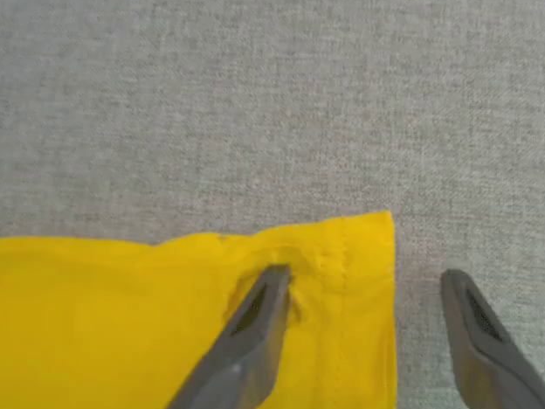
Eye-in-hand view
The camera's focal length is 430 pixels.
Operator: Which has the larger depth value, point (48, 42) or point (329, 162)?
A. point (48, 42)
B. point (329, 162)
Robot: A
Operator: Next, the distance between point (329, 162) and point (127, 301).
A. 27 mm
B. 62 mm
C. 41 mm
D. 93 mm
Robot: B
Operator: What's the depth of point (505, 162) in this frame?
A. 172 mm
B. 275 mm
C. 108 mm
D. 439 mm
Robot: C
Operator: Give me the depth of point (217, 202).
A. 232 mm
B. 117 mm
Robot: B
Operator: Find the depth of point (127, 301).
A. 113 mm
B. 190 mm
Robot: A
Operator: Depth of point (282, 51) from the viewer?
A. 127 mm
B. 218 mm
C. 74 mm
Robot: A
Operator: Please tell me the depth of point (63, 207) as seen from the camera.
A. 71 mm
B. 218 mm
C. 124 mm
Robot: C
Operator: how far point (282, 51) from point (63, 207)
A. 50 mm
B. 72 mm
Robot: B
